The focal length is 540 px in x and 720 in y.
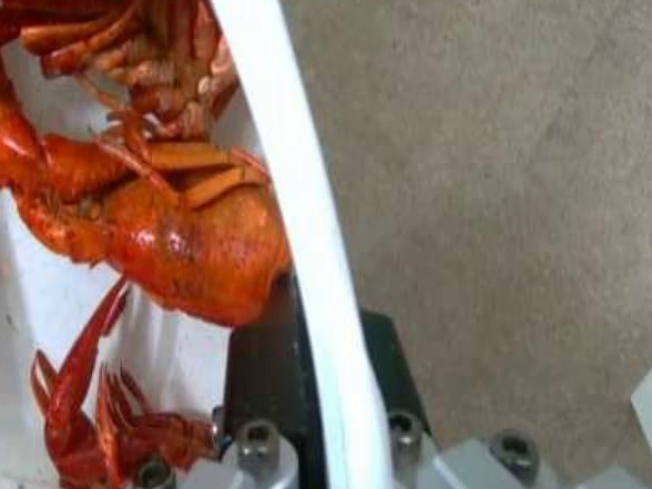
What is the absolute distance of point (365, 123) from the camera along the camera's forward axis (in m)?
0.662

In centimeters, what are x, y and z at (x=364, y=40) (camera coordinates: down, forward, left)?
(-18.0, 65.5, -4.3)

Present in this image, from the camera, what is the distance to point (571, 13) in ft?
2.116

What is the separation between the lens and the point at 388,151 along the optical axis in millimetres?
664

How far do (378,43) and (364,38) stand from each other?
0.057 feet

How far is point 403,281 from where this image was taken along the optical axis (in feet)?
2.214

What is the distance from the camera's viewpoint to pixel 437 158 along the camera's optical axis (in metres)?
0.663

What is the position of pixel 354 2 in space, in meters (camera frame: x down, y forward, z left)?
(-0.213, 0.653, -0.031)

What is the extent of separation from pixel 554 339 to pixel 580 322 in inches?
1.25

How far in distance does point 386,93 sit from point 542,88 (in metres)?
0.173

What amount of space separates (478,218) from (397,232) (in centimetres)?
9.4

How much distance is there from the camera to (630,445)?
2.266ft

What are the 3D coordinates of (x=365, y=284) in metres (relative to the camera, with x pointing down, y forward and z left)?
(0.036, 0.670, -0.046)

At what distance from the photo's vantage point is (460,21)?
0.650 m

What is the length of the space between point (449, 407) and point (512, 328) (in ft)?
0.338

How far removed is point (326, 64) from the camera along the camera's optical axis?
25.90 inches

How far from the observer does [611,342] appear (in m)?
0.679

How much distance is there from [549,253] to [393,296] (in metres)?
0.182
